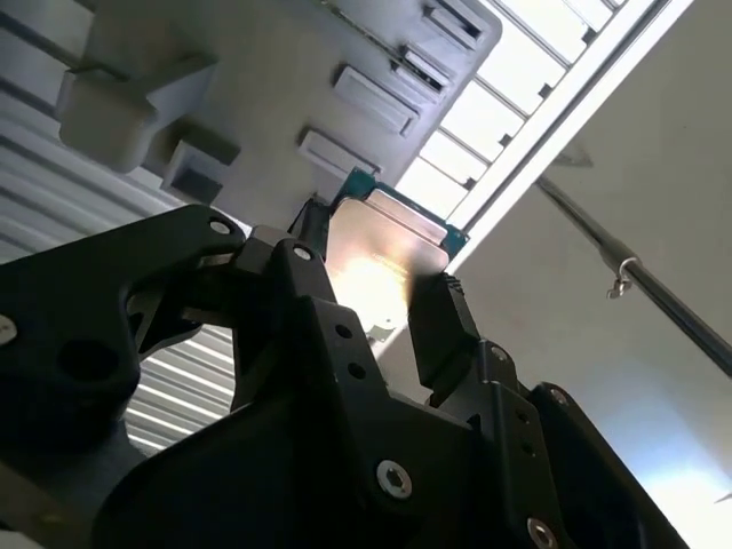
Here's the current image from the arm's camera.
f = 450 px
quick q: the cpu at (382,254) under 80 mm from the cam?
nope
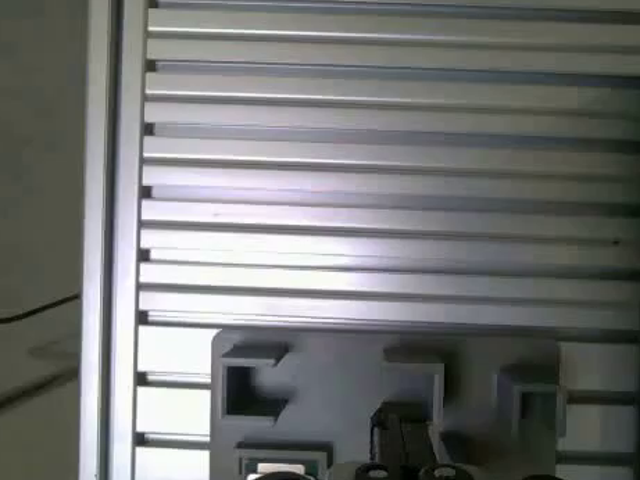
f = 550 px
quick q: the surface at (529,394) under 500 mm from the cam?
yep
